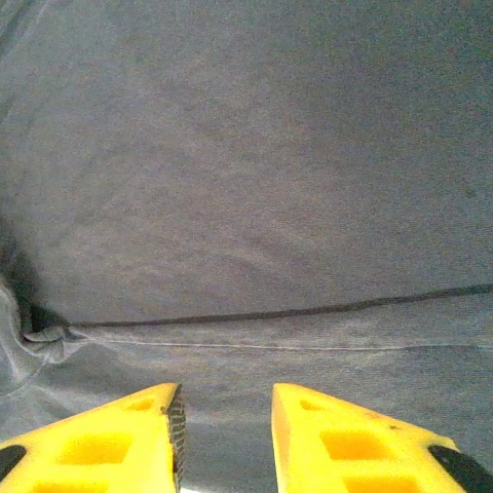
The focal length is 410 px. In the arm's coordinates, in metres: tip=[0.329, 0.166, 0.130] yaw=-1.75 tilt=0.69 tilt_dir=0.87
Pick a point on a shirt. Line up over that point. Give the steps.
Shirt: at (256, 154)
Where the gripper would land: (372, 300)
Offset right in the image ≈ -0.063 m
Offset up in the image ≈ 0.071 m
Image right, in the arm's axes = (cos(yaw), sin(yaw)) = (cos(-1.75), sin(-1.75)) = (-0.178, -0.984)
Image up, in the arm's axes = (-sin(yaw), cos(yaw)) = (0.984, -0.178)
Move = offset right × image right + offset up × image up = -0.063 × (-0.178, -0.984) + 0.071 × (0.984, -0.178) = (0.081, 0.049) m
New position = tip + move = (0.329, 0.166) + (0.081, 0.049) = (0.410, 0.215) m
Distance to move = √(0.081² + 0.049²) = 0.095 m
Lined up to begin with (within 0.02 m)? 0.095 ≥ 0.02, so no
